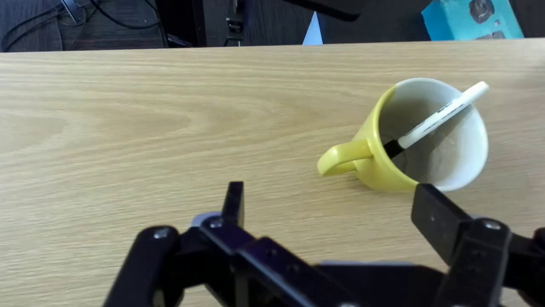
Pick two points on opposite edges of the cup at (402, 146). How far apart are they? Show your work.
Real span ~ 9.4 cm
Edges: (402, 190), (403, 81)
Span in the image = sqrt((403 - 402)**2 + (190 - 81)**2) = 109 px
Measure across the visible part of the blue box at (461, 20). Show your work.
Real span ~ 18.6 cm
Edges: (424, 20), (516, 20)
Span in the image = 516 - 424 = 92 px
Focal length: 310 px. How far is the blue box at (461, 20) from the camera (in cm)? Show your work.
Depth = focal length * real span / span in the image = 310 * 18.6 / 92 = 62.7 cm
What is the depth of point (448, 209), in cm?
13.0
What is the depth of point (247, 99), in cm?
35.8
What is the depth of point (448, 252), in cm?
13.0
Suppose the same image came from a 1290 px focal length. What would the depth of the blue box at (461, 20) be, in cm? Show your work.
Depth = focal length * real span / span in the image = 1290 * 18.6 / 92 = 260.8 cm
